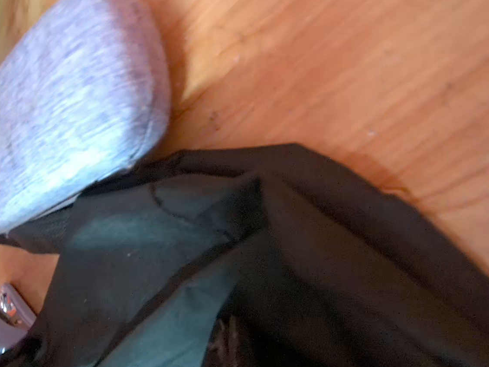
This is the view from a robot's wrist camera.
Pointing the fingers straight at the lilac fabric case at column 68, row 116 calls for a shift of 5 cm to the left and 6 cm up.
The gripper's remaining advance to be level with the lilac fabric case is 3 cm.
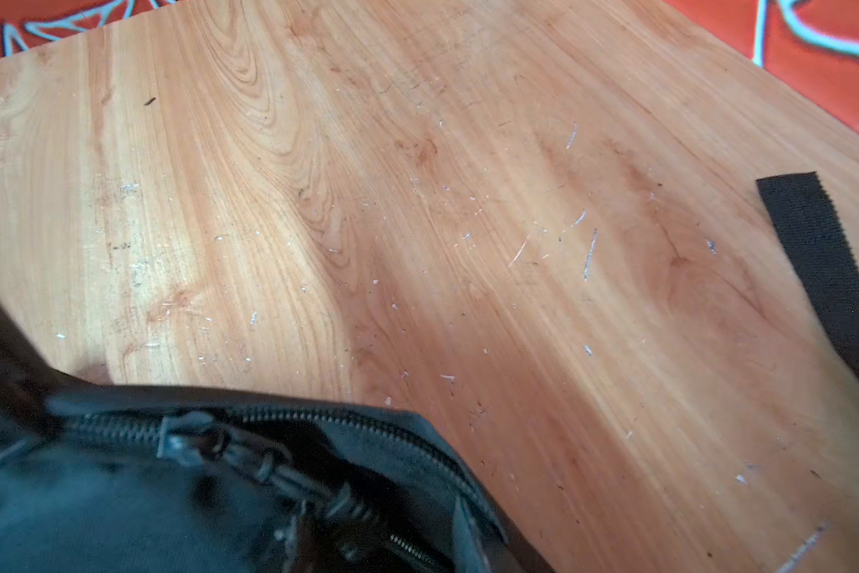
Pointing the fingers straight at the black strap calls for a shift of 23 cm to the right and 4 cm up.
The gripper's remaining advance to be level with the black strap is 14 cm.
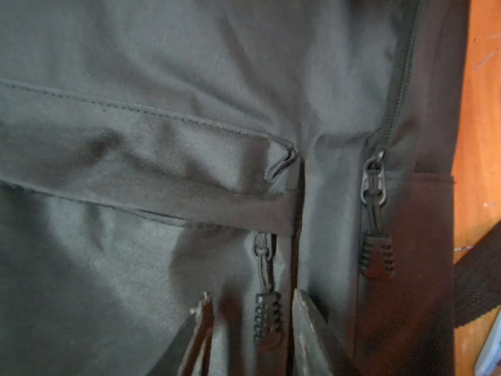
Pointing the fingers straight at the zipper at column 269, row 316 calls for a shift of 1 cm to the right and 1 cm down.
